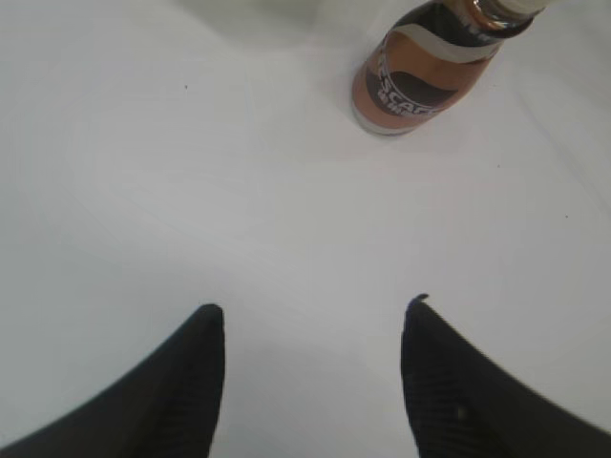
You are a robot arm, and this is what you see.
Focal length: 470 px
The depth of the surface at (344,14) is 13.5 inches.
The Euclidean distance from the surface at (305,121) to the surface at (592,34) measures 10.1 inches.
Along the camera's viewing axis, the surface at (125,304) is 11.5 inches out.
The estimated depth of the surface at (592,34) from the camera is 15.3 inches.
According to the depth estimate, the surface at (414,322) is 4.2 inches from the camera.
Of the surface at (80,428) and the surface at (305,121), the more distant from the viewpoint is the surface at (305,121).
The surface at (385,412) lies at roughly 12.5 inches from the camera.
